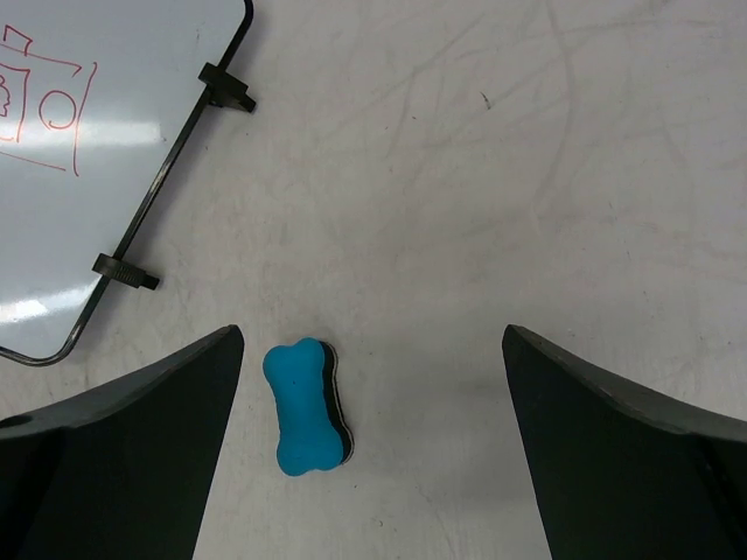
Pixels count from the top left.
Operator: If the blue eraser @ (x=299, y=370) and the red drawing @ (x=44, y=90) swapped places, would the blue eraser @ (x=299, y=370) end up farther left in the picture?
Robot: yes
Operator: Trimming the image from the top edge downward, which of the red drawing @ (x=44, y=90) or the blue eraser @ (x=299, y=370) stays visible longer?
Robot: the blue eraser
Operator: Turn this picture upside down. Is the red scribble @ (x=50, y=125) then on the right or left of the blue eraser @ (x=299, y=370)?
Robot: right
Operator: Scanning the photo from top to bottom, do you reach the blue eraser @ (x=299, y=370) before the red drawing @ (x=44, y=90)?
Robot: no
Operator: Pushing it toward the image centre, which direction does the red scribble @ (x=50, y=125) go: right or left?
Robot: right
